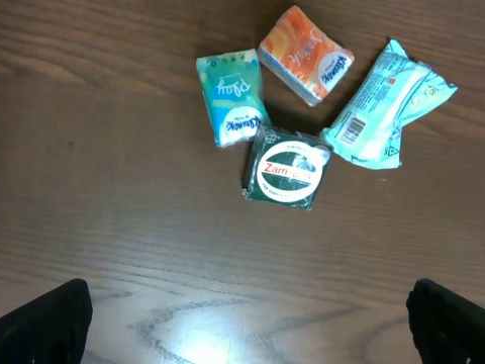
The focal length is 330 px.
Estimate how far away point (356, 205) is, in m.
0.32
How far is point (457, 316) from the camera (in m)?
0.07
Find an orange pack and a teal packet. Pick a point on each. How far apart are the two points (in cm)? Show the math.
Orange pack: at (309, 61), depth ~ 28.3 cm
Teal packet: at (403, 90), depth ~ 28.9 cm
Difference across the image ~ 8.8 cm
Depth difference = 28.9 - 28.3 = 0.6 cm
Distance = sqrt(difference across the image**2 + depth difference**2) = sqrt(8.8**2 + 0.6**2) = 8.8 cm
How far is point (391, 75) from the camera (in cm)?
29.4
